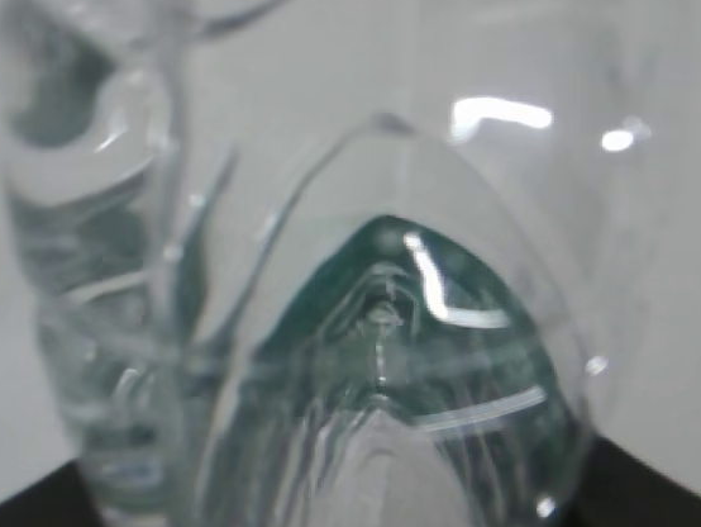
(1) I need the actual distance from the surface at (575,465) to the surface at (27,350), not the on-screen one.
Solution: 8.6in
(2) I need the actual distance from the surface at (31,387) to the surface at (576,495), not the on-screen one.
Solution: 9.0in
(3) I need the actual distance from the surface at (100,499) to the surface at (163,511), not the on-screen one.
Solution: 0.4in
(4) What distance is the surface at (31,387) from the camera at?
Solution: 9.6in
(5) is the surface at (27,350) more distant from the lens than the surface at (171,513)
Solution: Yes
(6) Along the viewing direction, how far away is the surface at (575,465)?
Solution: 3.0in
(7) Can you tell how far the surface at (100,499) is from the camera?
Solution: 2.8in
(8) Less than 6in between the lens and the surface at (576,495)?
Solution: Yes
